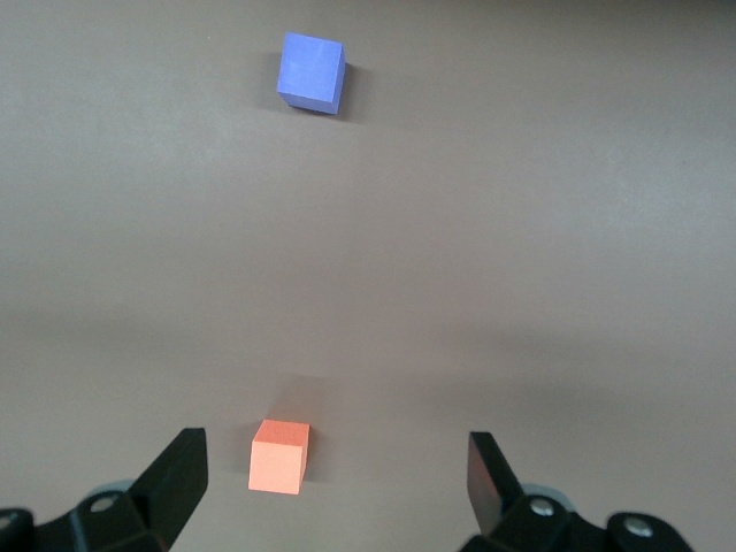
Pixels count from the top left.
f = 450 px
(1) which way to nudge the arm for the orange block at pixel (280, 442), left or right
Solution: The orange block at pixel (280, 442) is positioned to the gripper's left.
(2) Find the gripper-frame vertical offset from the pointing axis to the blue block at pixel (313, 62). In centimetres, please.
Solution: The up/down offset of the blue block at pixel (313, 62) from the tool axis, in the tool frame, is 24.6 centimetres up.
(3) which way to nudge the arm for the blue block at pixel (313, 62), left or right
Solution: The blue block at pixel (313, 62) is positioned to the gripper's left.
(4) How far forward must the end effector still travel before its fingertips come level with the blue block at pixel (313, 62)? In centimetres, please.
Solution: Along the gripper's pointing direction, the blue block at pixel (313, 62) lies ahead of the fingertips by 32.5 centimetres.
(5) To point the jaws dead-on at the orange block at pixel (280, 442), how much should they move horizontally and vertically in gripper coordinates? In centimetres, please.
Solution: To line the gripper up with the orange block at pixel (280, 442) in its own frame, it should move 9.5 centimetres to the left and 17.9 centimetres down.
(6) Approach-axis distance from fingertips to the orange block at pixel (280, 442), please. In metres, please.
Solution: The forward distance from the fingertips along the gripper's axis to the orange block at pixel (280, 442) is 0.351 metres.
